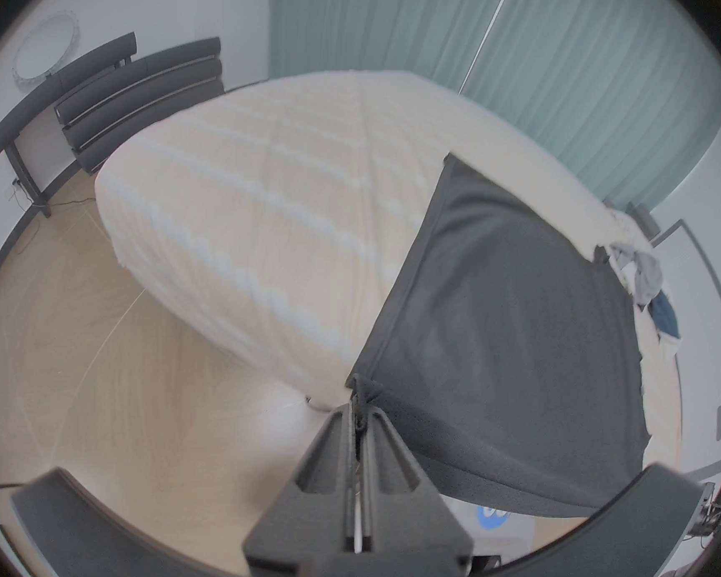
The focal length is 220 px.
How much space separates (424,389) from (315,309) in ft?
0.312

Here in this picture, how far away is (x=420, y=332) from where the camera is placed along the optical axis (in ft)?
0.531

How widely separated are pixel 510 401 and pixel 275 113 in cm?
47.8

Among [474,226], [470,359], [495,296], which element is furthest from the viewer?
[474,226]

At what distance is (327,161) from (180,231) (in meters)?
0.177

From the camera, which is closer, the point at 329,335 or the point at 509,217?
the point at 329,335

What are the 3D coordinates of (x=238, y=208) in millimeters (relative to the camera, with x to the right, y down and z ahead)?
(-111, -75, 175)

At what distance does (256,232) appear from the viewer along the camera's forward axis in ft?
0.556

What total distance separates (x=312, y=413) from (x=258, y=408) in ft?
0.445

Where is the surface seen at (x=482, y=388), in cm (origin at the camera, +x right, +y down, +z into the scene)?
(9.0, 7.3, 13.6)

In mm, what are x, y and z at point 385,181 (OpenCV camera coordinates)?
(29, -127, 241)

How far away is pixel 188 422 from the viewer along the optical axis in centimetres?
38.3

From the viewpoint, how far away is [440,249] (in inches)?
7.98

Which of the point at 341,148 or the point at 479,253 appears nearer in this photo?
the point at 479,253

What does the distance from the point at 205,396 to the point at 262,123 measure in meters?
0.595

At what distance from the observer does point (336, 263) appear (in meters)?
0.172

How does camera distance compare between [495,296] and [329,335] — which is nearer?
[329,335]

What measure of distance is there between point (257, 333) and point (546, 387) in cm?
27.1

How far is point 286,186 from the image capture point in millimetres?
200

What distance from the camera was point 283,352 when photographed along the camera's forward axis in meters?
0.176

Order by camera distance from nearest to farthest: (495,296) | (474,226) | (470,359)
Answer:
(470,359)
(495,296)
(474,226)

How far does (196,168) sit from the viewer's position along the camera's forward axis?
18.9 cm

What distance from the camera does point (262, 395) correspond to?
0.468m
